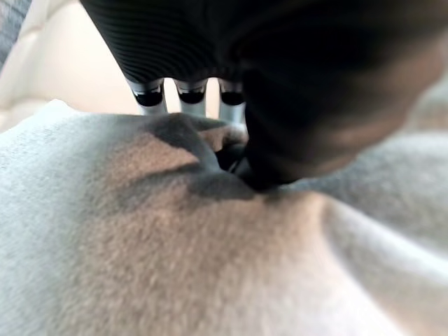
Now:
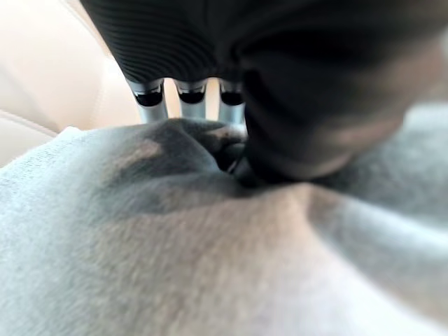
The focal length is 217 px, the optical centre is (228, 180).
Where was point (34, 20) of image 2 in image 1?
hidden
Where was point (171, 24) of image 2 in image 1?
on the gripper
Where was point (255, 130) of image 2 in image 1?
on the gripper
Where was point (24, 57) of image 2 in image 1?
hidden
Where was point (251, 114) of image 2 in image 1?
on the gripper
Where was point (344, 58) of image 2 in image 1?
on the gripper
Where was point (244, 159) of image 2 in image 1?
on the gripper
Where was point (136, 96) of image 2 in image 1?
on the gripper
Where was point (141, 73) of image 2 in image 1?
on the gripper
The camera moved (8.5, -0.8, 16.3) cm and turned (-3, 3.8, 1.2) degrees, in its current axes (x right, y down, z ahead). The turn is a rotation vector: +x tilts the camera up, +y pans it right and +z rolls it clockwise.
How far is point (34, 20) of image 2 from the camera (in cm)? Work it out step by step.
In image 1: hidden, so can't triangulate
Depth by eye ≈ 31.3 cm
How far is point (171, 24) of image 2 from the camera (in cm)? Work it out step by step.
In image 1: it moves with the camera, so can't triangulate
Depth by eye ≈ 6.0 cm
